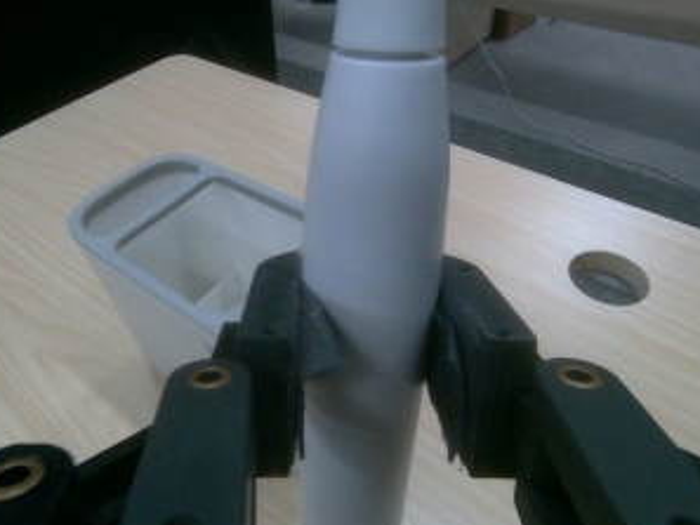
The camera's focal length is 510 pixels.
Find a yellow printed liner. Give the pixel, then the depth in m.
I can't see the yellow printed liner here.

what's the real distance point column 545, row 194 to point column 486, row 69
Roughly 1.779 m

Point to the holder.
column 170, row 243

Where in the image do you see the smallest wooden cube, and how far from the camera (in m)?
I don't see the smallest wooden cube anywhere in the frame.

Tell me the distance between the camera and point column 147, row 191.
Roughly 0.267 m

